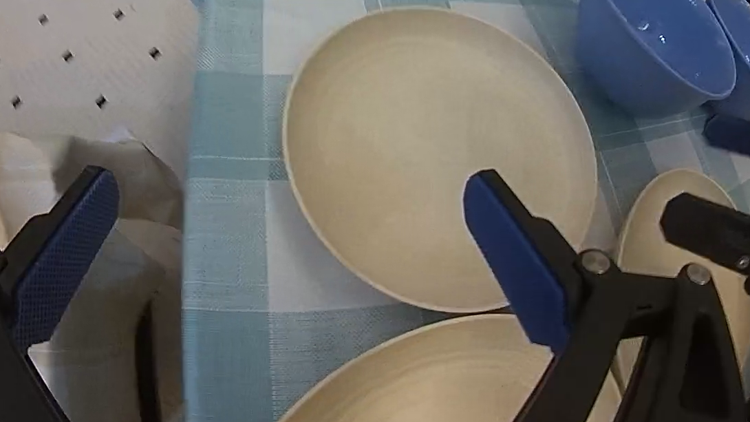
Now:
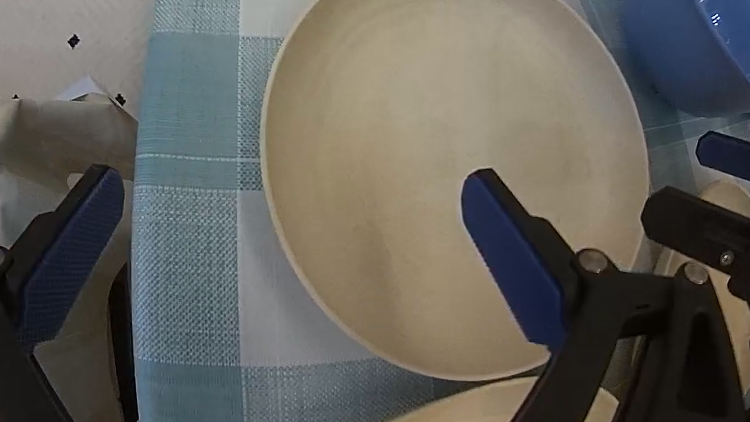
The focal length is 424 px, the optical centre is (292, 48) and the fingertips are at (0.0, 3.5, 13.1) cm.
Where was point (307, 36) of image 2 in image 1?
[312, 69]
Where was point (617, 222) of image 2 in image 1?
[577, 211]
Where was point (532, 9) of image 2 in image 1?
[496, 48]
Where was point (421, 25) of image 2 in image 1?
[402, 62]
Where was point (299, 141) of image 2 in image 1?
[309, 142]
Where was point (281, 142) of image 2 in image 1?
[298, 146]
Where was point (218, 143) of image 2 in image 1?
[249, 147]
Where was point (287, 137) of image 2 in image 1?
[301, 137]
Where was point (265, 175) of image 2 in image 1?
[288, 169]
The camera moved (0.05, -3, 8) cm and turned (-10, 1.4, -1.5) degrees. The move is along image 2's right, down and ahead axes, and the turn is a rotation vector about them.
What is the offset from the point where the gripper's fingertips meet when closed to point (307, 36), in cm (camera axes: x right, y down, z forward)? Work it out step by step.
In image 1: (312, 69)
Lens distortion: small
Without the rotation = (312, 69) rotated by (10, -1.4, 1.5) degrees = (302, -5)
Disparity in y = -5 - 36 = -41 px
Pixels from centre = -5 - 48 = -53 px
Depth = (focal length · move down - pixels from centre · move ahead) / disparity = (424 · (-3) - (-53) · 8) / (-41) = (-1272 - (-424)) / (-41) = -848 / (-41) = 20.7 cm
Right of the camera = (x - centre x) · depth / focal length = (307 - 292) · 20.7 / 424 = 0.7 cm
Down from the camera = (y - centre y) · depth / focal length = (36 - 48) · 20.7 / 424 = -0.6 cm
Offset = (right, down, depth) - fingertips = (0.7, -0.6, 20.7) - (0.0, 3.5, 13.1) = (0.7, -4.1, 7.6) cm
Between the fingers? no
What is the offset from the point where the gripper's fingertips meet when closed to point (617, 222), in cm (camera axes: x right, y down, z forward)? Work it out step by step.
In image 1: (577, 211)
Lens distortion: too large to triangulate
Estimated depth ≈ 17.8 cm
Right of the camera ≈ 19.1 cm
Down from the camera ≈ 10.2 cm
Offset = (right, down, depth) - fingertips = (19.1, 10.2, 17.8) - (0.0, 3.5, 13.1) = (19.1, 6.7, 4.7) cm
Between the fingers? no
